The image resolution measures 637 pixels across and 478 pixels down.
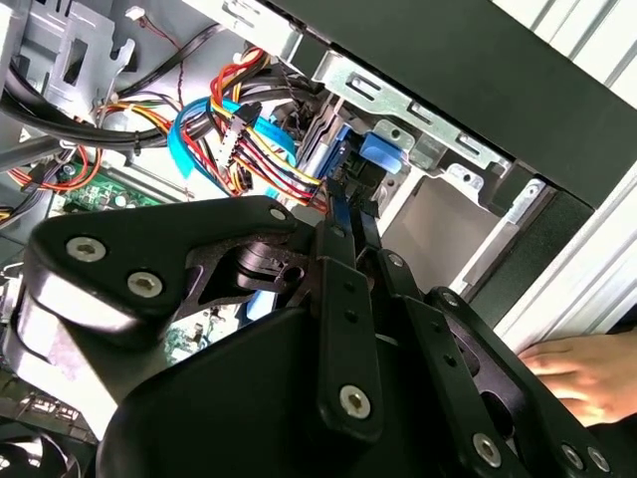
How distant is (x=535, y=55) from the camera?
13.2cm

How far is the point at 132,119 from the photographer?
0.29m

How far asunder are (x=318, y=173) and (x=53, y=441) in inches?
13.56

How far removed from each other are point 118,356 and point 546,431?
8.8 cm

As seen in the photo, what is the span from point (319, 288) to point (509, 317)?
0.36m

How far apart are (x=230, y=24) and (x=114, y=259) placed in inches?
3.72

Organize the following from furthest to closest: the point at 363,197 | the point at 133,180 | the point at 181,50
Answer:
the point at 133,180 → the point at 181,50 → the point at 363,197

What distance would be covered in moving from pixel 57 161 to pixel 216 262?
0.820ft

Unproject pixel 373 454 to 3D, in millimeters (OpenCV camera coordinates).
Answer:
(10, 37, 66)

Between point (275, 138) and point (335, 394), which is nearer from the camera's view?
point (335, 394)

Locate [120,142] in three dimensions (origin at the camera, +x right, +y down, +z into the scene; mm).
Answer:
(-122, -59, 244)

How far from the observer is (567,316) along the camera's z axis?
1.281ft

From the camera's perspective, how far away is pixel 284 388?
0.07 m

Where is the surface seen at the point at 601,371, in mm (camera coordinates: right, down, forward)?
(266, 126, 364)

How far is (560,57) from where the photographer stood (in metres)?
0.13

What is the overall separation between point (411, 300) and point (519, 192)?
84 millimetres

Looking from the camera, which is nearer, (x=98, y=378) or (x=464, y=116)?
(x=98, y=378)

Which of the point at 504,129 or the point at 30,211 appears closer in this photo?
the point at 504,129

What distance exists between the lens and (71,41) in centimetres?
22.4

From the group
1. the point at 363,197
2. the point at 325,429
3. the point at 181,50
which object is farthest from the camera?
the point at 181,50

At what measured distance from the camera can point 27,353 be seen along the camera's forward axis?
0.251 ft

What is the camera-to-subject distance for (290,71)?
9.01 inches

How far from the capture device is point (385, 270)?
122 millimetres
